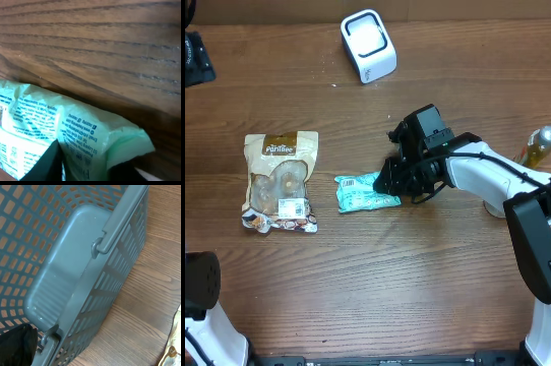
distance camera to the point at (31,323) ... 47 cm
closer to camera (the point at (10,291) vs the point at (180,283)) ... the point at (180,283)
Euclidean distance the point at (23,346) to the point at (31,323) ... 40 cm
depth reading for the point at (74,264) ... 46 cm
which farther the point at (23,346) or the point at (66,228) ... the point at (66,228)
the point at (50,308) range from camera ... 47 cm
